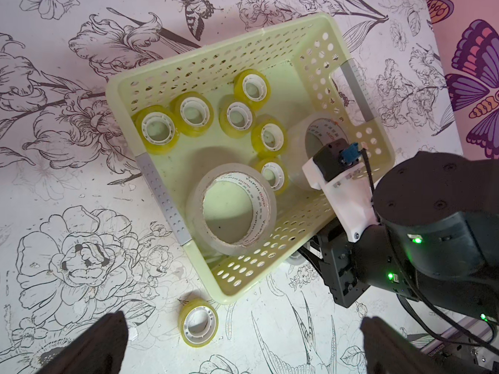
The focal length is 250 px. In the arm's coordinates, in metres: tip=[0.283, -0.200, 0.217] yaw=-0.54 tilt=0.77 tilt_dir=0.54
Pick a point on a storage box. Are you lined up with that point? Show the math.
Storage box: at (208, 58)
Spot straight below the gripper: (167, 271)
Error right in the picture ~ 0.018 m
Error up in the picture ~ 0.201 m
Picture right, in the arm's axes = (cos(yaw), sin(yaw)) = (cos(-0.54), sin(-0.54)) = (0.858, -0.514)
Picture up, in the arm's axes = (-sin(yaw), cos(yaw)) = (0.514, 0.858)
Move = error right * picture right + error up * picture up = 0.018 * (0.858, -0.514) + 0.201 * (0.514, 0.858) = (0.119, 0.163) m
Goal = tip + move = (0.283, -0.200) + (0.119, 0.163) = (0.402, -0.037) m
Length of the move = sqrt(0.119**2 + 0.163**2) = 0.202 m
Lined up (within 0.02 m)? 0.202 >= 0.02, so no
